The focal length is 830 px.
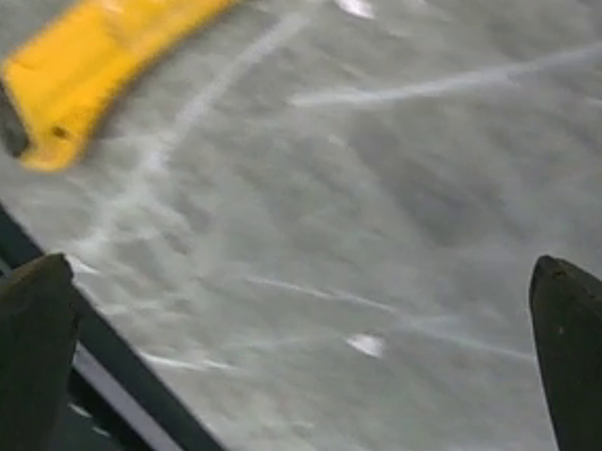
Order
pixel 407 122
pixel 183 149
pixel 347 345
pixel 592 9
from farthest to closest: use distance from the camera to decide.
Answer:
pixel 347 345, pixel 183 149, pixel 407 122, pixel 592 9

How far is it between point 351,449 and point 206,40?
145 millimetres

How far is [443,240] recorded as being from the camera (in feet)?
0.762

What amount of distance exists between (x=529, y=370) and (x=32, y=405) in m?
0.160

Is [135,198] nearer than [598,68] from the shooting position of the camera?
No

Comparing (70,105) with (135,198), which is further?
(135,198)

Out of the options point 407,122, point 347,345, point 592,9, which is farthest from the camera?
point 347,345

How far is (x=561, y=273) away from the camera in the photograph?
13.5 cm

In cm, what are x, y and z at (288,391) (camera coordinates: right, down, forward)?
(-0.4, 5.4, 27.5)

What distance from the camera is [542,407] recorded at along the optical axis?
0.829 feet

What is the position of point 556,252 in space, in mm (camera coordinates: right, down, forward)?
(71, 7, 226)

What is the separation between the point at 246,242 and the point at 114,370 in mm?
80

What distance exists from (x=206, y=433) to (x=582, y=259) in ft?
0.480

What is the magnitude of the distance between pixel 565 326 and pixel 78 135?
153mm

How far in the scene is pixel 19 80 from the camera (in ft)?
0.743

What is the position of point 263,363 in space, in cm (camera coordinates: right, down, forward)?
(-1.2, 4.5, 27.2)

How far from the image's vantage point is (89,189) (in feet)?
0.837

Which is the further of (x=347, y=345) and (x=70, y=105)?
(x=347, y=345)

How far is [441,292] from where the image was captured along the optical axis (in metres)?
0.242

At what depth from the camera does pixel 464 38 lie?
0.665 feet

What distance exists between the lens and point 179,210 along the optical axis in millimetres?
251

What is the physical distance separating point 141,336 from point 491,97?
142 millimetres

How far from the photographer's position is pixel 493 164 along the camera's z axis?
8.56 inches
